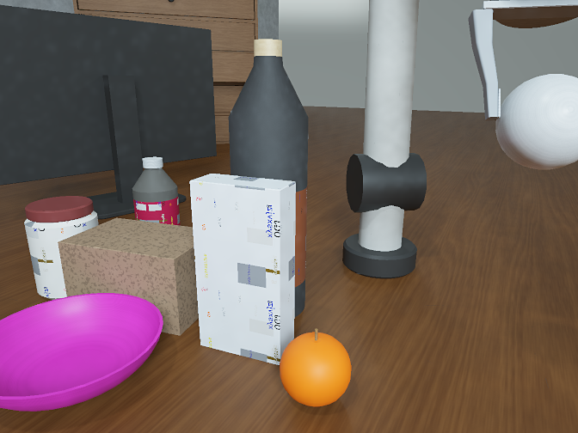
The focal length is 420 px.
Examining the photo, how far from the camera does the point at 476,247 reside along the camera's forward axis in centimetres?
72.8

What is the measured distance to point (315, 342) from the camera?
1.184 ft

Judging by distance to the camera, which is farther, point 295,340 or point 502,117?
point 295,340

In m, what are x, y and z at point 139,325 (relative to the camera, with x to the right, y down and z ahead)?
(-0.158, 0.116, 0.454)

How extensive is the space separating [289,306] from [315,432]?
0.121 m

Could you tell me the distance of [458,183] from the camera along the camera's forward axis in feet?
3.958

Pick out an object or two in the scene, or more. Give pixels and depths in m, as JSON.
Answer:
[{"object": "box", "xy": [244, 264], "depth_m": 0.404}, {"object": "monitor", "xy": [86, 95], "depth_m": 0.871}, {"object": "bowl", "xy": [59, 351], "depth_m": 0.438}]

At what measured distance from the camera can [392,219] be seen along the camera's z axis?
60.6cm

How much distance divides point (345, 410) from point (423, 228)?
526 mm

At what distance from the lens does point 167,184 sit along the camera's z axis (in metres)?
0.669

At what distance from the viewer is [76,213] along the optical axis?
0.528 m

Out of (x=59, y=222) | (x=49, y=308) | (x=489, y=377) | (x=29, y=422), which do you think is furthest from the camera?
(x=59, y=222)

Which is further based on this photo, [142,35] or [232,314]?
[142,35]

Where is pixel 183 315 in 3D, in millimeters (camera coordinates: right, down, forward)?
(-117, 110, 474)

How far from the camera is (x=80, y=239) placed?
0.499 meters

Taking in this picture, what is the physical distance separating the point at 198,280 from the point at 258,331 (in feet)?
0.260

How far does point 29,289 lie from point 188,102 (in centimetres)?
60.6

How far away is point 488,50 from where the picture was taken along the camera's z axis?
303mm
